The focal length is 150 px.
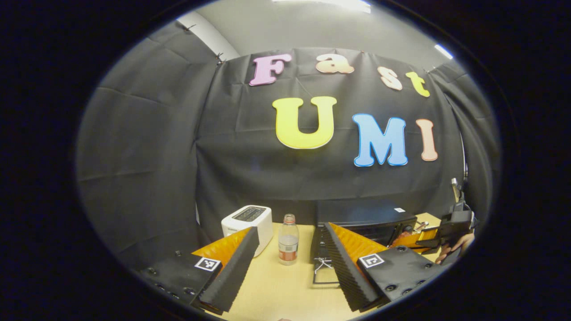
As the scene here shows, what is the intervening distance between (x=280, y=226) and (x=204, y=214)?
532 millimetres

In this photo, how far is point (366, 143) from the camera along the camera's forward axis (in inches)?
26.53

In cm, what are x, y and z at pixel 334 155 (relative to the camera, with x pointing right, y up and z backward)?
(24.9, 4.9, -70.3)

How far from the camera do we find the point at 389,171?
0.640m

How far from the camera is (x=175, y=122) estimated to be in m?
0.592

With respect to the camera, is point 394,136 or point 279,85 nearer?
point 394,136

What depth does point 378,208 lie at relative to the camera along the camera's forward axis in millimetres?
430

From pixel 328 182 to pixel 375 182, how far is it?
0.273 meters

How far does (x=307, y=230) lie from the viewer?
652mm

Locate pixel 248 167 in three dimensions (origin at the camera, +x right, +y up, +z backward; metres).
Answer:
(-0.208, -0.026, -0.768)

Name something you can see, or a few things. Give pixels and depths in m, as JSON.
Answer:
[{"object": "bottle", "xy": [288, 238], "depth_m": 0.368}, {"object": "oven", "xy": [362, 218], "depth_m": 0.372}, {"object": "toaster", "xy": [249, 223], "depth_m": 0.425}]

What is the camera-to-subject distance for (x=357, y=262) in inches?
2.49

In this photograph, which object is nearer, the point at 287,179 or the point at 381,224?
the point at 381,224

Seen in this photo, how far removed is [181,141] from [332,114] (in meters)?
0.856

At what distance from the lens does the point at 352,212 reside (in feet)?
1.407

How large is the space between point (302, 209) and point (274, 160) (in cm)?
33.1

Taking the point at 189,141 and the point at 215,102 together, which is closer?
the point at 189,141

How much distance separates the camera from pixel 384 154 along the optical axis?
0.651m
